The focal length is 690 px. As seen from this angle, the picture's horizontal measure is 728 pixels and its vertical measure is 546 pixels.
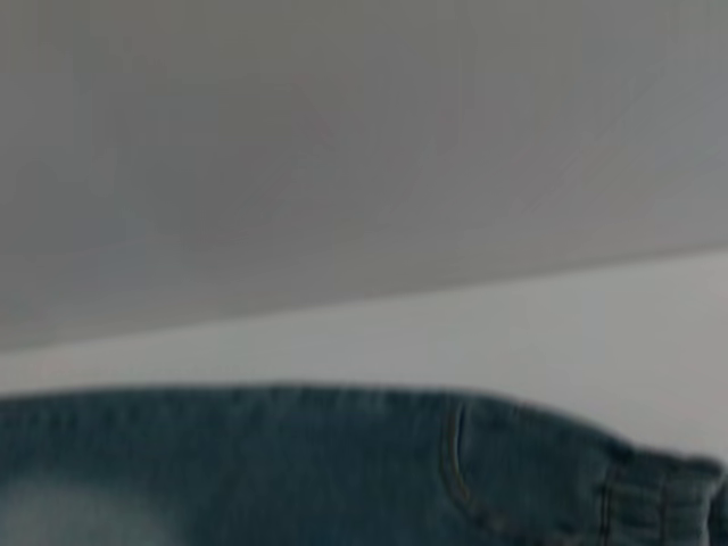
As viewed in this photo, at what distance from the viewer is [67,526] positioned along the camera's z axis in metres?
0.39

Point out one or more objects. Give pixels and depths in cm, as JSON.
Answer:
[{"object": "waist", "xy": [671, 489], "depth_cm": 29.0}]

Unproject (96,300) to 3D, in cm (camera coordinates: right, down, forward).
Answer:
(-19.2, 1.9, 48.3)

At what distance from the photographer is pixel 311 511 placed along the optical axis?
35.3 centimetres

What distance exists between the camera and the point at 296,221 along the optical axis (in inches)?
15.92

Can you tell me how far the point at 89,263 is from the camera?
45.5cm

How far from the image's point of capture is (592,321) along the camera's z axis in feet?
1.30

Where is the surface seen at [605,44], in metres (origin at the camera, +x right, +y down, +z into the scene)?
(0.103, -0.101, 0.305)

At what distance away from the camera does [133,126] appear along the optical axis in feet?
1.19

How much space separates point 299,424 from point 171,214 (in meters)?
0.14

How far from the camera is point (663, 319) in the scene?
38.4 cm

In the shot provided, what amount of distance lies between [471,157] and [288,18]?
0.12 m

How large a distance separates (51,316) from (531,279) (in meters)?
0.34

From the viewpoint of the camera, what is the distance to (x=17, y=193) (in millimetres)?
410

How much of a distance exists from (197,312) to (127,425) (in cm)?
8.9

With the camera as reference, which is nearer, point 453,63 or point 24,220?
point 453,63

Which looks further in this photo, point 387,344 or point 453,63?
point 387,344
